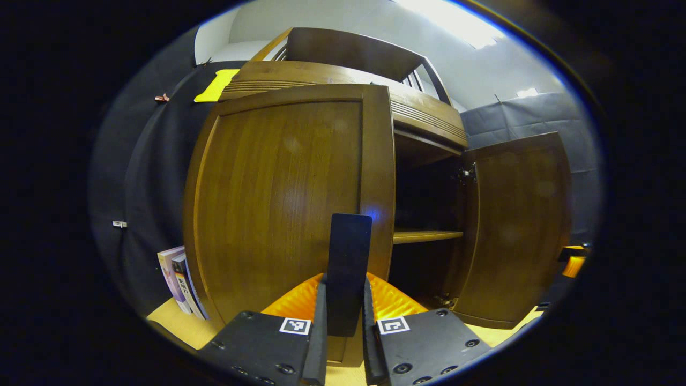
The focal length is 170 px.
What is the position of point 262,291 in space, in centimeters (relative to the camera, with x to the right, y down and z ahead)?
(-9.3, 12.9, 16.0)

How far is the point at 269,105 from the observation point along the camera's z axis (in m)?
0.181

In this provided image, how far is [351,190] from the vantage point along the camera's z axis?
0.558 feet

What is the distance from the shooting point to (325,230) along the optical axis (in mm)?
165

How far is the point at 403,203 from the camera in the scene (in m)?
0.601

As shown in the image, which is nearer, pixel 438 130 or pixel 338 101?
pixel 338 101

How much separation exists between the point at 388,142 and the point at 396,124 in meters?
0.160

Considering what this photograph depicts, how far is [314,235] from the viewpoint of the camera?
0.165 metres

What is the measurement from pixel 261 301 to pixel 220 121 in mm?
291

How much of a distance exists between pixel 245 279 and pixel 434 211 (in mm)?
486

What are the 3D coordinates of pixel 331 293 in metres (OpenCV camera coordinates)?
(-0.007, 0.088, 0.116)

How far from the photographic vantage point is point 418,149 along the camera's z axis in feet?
1.219

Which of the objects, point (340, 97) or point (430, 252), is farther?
point (430, 252)

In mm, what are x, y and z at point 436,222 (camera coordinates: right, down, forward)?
(273, 86, 430)

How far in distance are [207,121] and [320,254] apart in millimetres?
279

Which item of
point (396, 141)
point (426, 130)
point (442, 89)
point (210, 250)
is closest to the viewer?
point (210, 250)

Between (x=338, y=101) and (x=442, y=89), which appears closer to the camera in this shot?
(x=338, y=101)

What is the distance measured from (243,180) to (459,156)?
1.520 feet

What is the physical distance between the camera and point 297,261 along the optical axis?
162mm

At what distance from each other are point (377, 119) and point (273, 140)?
12.4cm

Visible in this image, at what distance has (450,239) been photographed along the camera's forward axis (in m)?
0.369

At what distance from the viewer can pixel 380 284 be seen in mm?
117

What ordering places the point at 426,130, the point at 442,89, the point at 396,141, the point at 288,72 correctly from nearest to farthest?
the point at 288,72, the point at 426,130, the point at 396,141, the point at 442,89
